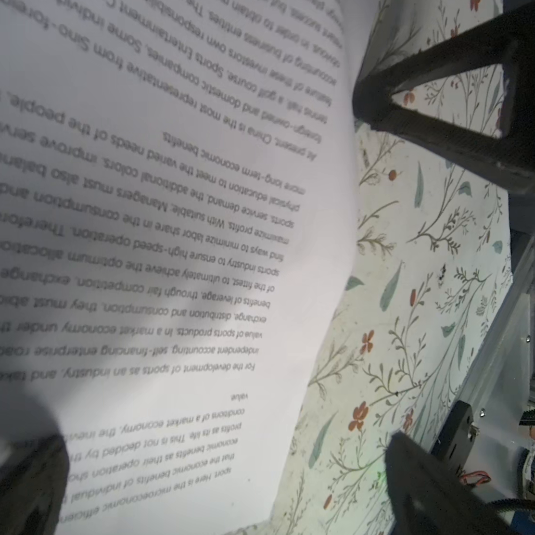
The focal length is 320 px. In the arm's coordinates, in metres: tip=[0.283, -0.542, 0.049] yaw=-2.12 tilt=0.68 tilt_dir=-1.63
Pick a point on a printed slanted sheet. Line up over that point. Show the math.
Printed slanted sheet: at (63, 228)
Going straight down, the gripper lands at: (172, 404)
Offset right in the picture ≈ -0.033 m
Offset up in the picture ≈ 0.061 m
Picture right, in the arm's axes = (cos(yaw), sin(yaw)) = (cos(-2.12), sin(-2.12)) = (-0.522, -0.853)
Picture up, in the arm's axes = (-sin(yaw), cos(yaw)) = (0.853, -0.522)
Move = offset right × picture right + offset up × picture up = -0.033 × (-0.522, -0.853) + 0.061 × (0.853, -0.522) = (0.069, -0.004) m
Goal = tip + move = (0.283, -0.542) + (0.069, -0.004) = (0.352, -0.546) m
Distance to move = √(0.069² + (-0.004)²) = 0.069 m
Already lined up (within 0.02 m)? 0.069 ≥ 0.02, so no
